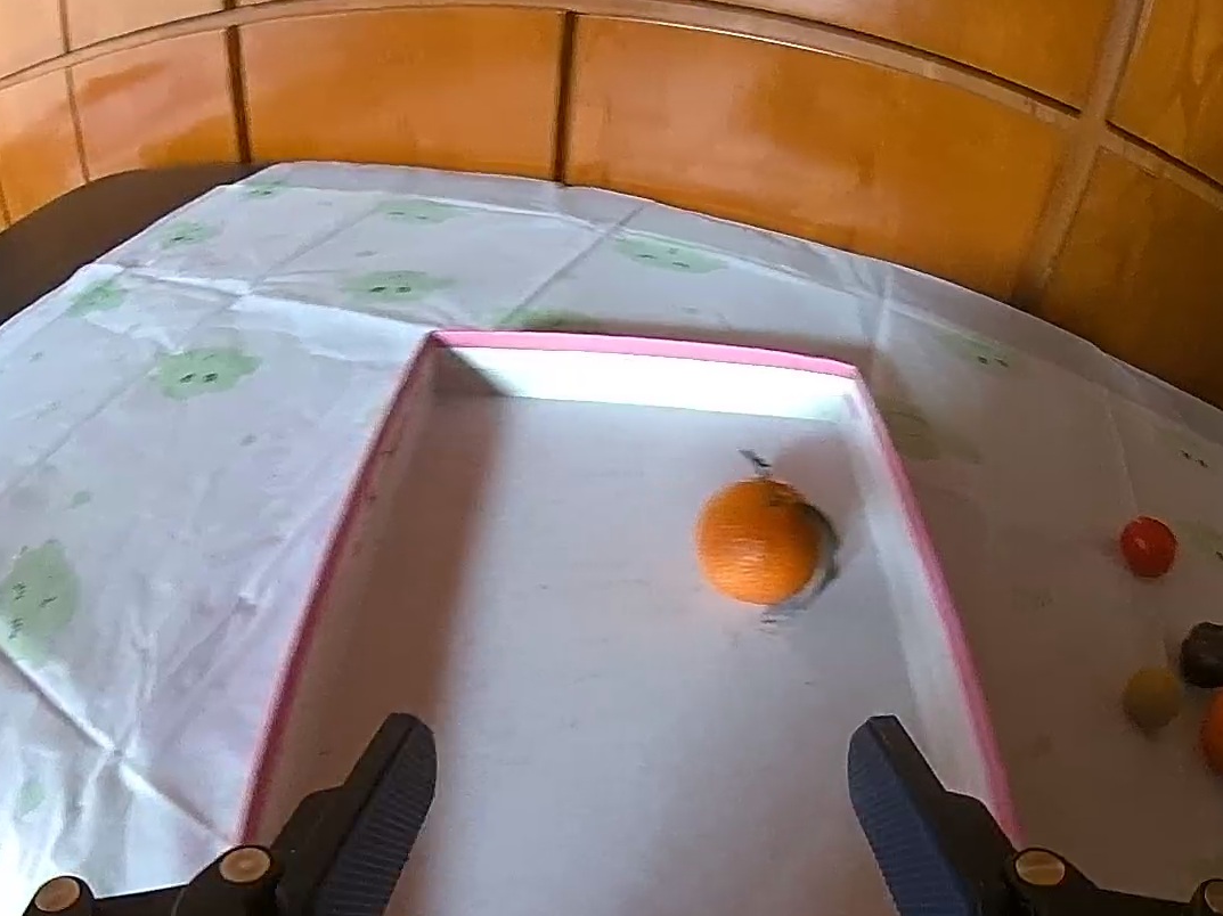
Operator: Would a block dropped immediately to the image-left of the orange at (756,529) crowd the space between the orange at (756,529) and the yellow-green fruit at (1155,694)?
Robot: No.
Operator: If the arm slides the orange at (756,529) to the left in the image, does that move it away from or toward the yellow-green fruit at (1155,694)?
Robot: Away from.
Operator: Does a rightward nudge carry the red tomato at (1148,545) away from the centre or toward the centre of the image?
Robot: Away from the centre.
